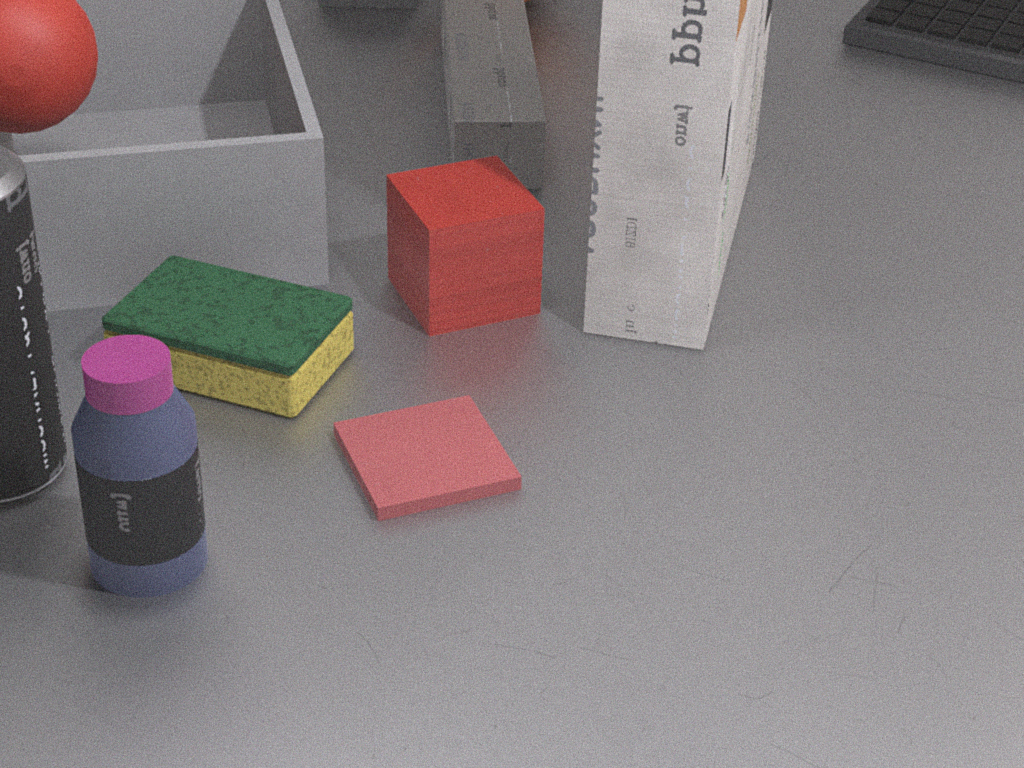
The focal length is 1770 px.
<question>Between the tile at pixel (426, 457) and the spot at pixel (962, 20), what's closest to the camera?</question>
<answer>tile at pixel (426, 457)</answer>
<question>Between the bottle at pixel (138, 470) and the spot at pixel (682, 436), what's closest to the camera?</question>
<answer>bottle at pixel (138, 470)</answer>
<question>Between the spot at pixel (310, 337) and the spot at pixel (597, 647), what's closest to the camera?</question>
<answer>spot at pixel (597, 647)</answer>
<question>Between the spot at pixel (633, 679) and the cube at pixel (464, 244), what's closest to the camera?</question>
<answer>spot at pixel (633, 679)</answer>
<question>Along the viewing direction, how far away is the sponge at pixel (239, 332)? In centimetres, please.</question>
<answer>73.1</answer>
<question>Find the distance between the spot at pixel (441, 438) and the camera. In centimetres, please.</question>
<answer>71.0</answer>
<question>Estimate the distance between the camera and the spot at pixel (667, 237). In centimetres, please.</question>
<answer>75.2</answer>
<question>Measure how far the sponge at pixel (239, 332) and the bottle at pixel (138, 470) are from each other. In centimetres, please.</question>
<answer>13.8</answer>
